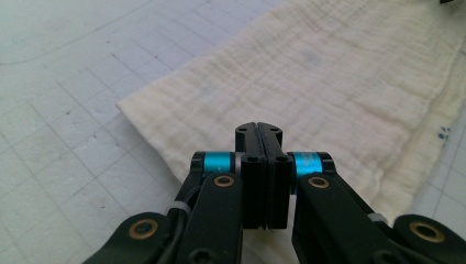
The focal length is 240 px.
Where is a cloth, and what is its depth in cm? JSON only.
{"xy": [340, 69], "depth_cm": 17.7}
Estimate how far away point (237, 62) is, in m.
0.173
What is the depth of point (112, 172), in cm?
12.3
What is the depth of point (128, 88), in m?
0.153
